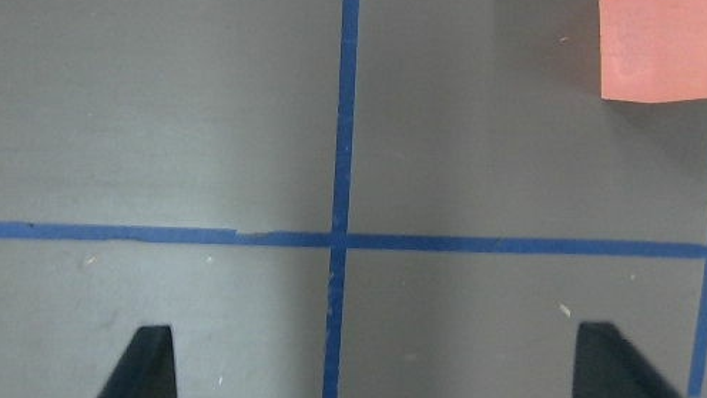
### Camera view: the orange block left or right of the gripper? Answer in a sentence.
The lateral correction needed for the orange block is to the right.

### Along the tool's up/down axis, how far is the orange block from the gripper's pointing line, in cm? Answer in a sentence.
The up/down offset of the orange block from the tool axis, in the gripper frame, is 7.3 cm up.

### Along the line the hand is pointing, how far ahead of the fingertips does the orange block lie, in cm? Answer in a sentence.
The fingertips would draw level with the orange block after a forward move of 20.9 cm.

